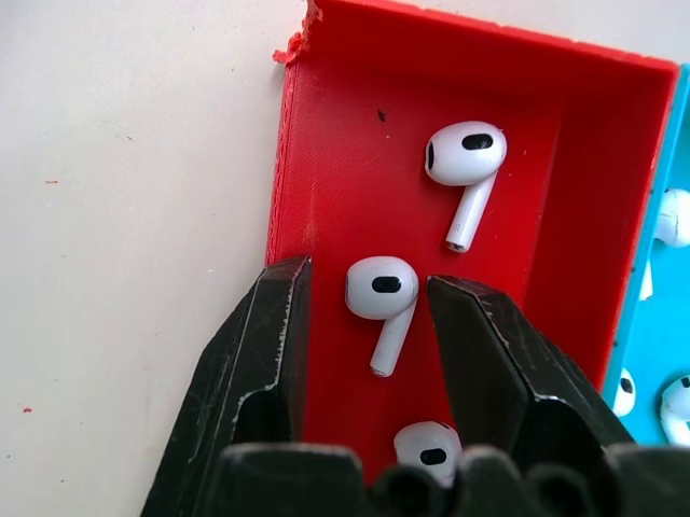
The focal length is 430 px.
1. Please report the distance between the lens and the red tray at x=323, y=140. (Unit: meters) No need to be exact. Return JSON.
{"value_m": 0.10}
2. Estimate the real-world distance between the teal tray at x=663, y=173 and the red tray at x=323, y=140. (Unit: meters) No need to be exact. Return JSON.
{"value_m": 0.07}
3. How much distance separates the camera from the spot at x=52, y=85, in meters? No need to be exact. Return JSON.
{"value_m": 0.10}
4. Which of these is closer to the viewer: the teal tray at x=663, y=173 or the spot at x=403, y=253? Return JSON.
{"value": "teal tray at x=663, y=173"}
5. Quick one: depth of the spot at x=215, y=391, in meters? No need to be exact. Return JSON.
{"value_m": 0.06}
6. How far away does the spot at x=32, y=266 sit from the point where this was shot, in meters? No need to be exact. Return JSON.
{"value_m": 0.10}
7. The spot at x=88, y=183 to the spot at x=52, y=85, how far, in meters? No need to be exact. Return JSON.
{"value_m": 0.02}
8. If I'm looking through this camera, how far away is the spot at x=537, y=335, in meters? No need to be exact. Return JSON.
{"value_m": 0.07}
